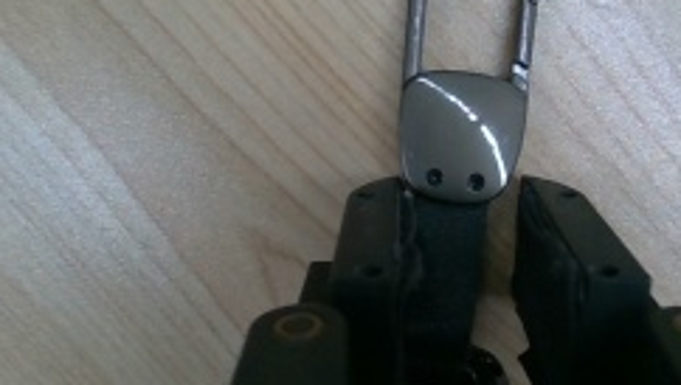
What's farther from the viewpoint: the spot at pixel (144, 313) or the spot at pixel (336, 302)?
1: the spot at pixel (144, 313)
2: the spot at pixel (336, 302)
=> 1: the spot at pixel (144, 313)
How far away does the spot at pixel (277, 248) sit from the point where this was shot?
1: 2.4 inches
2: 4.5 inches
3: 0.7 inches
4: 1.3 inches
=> 2: 4.5 inches
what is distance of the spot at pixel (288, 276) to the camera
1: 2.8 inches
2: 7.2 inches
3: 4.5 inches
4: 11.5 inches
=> 3: 4.5 inches
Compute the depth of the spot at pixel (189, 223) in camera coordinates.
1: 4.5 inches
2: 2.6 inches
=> 1: 4.5 inches
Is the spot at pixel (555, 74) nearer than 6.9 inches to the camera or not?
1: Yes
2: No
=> 1: Yes
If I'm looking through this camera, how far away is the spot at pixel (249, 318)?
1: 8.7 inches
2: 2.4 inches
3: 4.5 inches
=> 3: 4.5 inches
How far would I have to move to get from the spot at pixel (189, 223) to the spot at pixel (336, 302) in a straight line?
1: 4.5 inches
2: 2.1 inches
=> 2: 2.1 inches
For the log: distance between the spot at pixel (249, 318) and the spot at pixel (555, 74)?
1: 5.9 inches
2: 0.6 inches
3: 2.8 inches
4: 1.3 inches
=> 3: 2.8 inches
